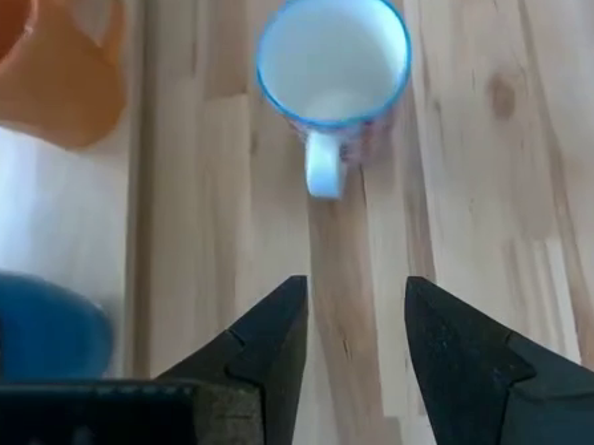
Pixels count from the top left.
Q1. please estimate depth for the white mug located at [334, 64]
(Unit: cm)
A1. 26.2 centimetres

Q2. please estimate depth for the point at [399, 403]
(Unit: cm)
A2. 28.5 centimetres

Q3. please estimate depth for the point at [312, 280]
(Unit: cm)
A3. 31.2 centimetres

